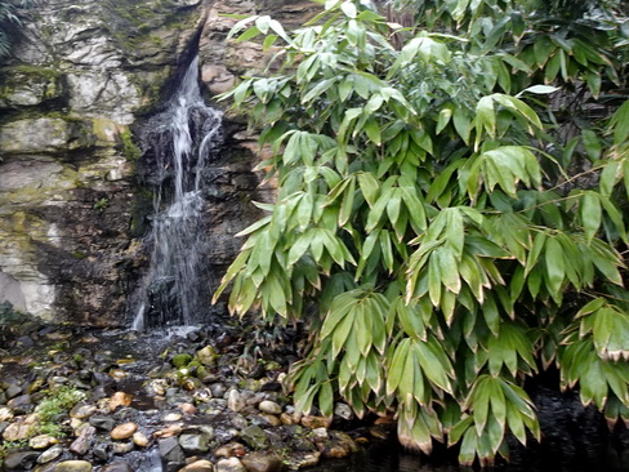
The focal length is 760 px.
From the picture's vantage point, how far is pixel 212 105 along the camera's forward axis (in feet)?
22.8

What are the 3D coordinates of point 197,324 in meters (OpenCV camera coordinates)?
(-1.03, 0.77, 6.65)

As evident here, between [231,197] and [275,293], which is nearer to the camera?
[275,293]

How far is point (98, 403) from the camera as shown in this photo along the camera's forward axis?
202 inches

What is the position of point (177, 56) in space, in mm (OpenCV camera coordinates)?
(-1284, -1687, 6998)

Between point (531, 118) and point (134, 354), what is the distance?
3.65 m

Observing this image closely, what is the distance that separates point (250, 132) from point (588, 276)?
3424 millimetres

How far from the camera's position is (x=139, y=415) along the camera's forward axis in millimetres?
5015

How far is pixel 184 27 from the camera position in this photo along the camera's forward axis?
7.08m

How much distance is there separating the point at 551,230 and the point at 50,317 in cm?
431

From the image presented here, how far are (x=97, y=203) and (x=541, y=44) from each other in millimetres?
3895

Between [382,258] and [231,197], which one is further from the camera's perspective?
[231,197]

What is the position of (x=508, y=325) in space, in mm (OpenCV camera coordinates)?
(979, 457, 4203)

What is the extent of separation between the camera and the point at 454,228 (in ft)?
12.4

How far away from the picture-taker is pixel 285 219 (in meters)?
4.15

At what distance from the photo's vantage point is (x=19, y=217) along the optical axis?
634cm

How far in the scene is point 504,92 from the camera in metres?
4.25

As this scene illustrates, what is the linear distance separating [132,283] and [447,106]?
3585 millimetres

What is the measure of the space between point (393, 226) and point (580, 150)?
1356 millimetres

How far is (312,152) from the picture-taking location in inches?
169
